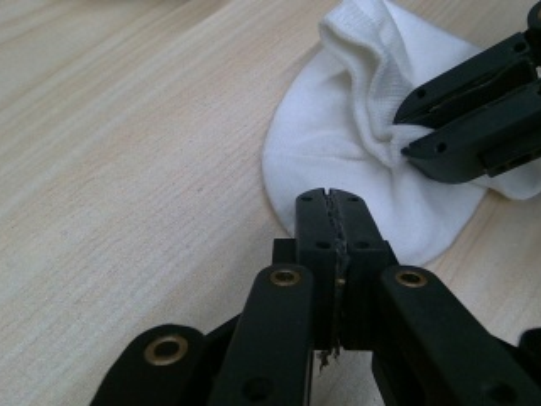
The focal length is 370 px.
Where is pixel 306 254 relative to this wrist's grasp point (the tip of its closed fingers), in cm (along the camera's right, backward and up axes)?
(-1.1, 4.2, -0.2)

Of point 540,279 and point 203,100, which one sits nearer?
point 540,279

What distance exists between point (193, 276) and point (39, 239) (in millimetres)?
47

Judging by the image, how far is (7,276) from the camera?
0.11m

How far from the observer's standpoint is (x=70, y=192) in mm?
119

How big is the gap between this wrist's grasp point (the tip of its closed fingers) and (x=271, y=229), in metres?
0.02

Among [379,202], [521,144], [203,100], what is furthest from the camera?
[203,100]

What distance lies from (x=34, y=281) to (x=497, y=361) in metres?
0.11

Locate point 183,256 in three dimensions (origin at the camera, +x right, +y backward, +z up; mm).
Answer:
(-25, -111, -16)

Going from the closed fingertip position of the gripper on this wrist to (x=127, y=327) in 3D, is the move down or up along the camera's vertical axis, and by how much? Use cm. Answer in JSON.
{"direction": "down", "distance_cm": 2.6}

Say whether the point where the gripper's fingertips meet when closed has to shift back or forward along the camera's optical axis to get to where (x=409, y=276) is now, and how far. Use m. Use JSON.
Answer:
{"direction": "back", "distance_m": 0.048}

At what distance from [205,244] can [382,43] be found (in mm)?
82

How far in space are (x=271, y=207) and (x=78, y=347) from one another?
65 mm

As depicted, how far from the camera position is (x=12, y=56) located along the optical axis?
0.467 feet

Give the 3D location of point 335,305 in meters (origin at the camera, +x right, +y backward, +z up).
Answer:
(0.013, -0.071, -0.020)

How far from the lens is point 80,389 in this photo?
3.74 inches

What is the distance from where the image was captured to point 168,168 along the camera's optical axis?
124mm

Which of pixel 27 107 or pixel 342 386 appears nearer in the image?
pixel 342 386

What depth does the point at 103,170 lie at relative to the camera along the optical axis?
123 millimetres

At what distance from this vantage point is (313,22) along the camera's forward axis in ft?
0.51

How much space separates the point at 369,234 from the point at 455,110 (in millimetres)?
60

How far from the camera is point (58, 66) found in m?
0.14

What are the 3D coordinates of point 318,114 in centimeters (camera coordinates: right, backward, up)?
(1.7, -12.6, 3.1)

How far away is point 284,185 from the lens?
120 mm

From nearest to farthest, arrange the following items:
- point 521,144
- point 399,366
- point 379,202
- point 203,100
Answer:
point 399,366 < point 521,144 < point 379,202 < point 203,100

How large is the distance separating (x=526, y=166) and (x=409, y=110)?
0.168 feet

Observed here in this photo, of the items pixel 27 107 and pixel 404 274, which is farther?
pixel 27 107
